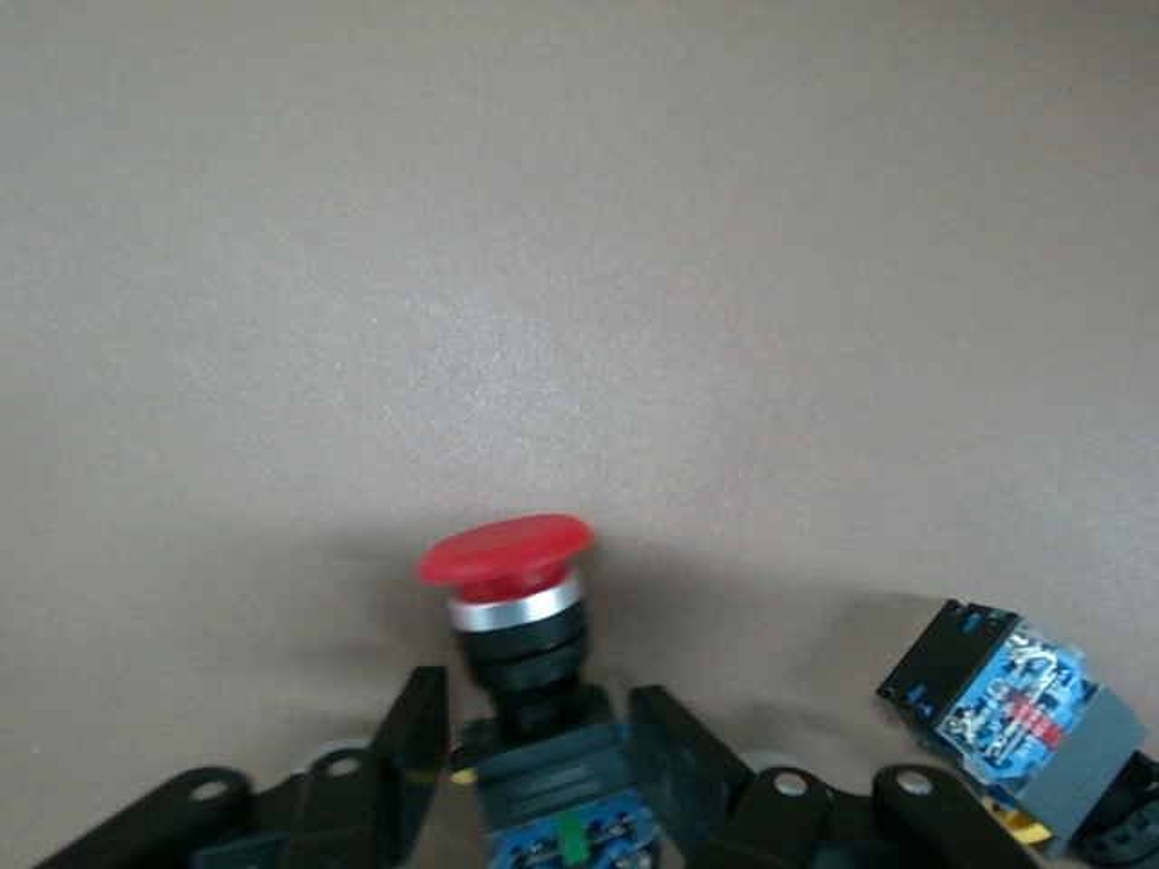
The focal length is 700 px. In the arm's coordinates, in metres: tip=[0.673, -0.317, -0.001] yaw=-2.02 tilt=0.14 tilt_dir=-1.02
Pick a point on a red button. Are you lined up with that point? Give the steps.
Red button: at (513, 560)
Where the gripper would land: (541, 707)
Offset right in the picture ≈ -0.005 m
Offset up in the picture ≈ 0.039 m
Picture right, in the arm's axes = (cos(yaw), sin(yaw)) = (cos(-2.02), sin(-2.02)) = (-0.434, -0.901)
Picture up, in the arm's axes = (-sin(yaw), cos(yaw)) = (0.901, -0.434)
Move = offset right · picture right + offset up · picture up = -0.005 · (-0.434, -0.901) + 0.039 · (0.901, -0.434) = (0.037, -0.012) m
Goal = tip + move = (0.673, -0.317) + (0.037, -0.012) = (0.710, -0.329) m
Distance to move = √(0.037² + (-0.012)²) = 0.039 m
Lined up (within 0.02 m)? 0.039 ≥ 0.02, so no
